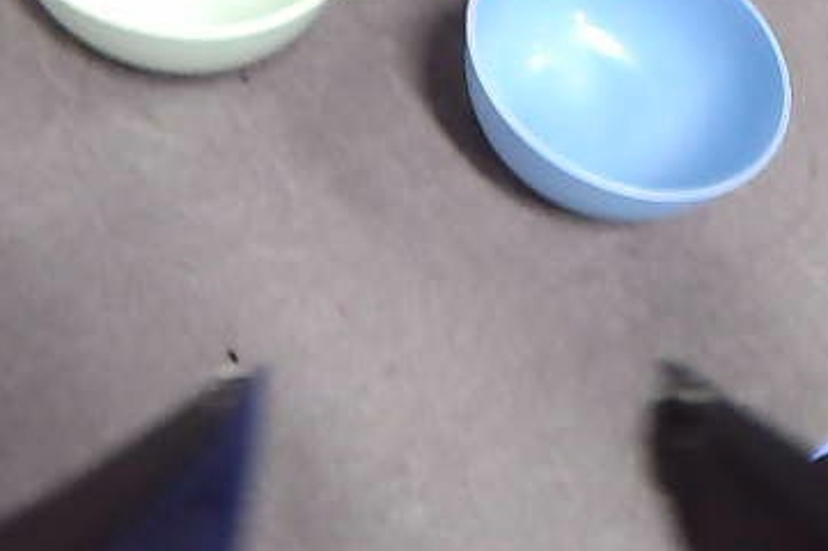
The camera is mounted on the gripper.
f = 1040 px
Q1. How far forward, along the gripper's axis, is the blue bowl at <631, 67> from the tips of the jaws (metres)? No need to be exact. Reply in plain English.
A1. Along the tool axis, the blue bowl at <631, 67> sits beyond the tool tip by 0.35 metres.

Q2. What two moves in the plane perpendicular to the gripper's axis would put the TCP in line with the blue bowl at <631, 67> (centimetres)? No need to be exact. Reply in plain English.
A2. The sideways and vertical offset from the gripper's axis to the blue bowl at <631, 67> is 8 centimetres right and 4 centimetres down.

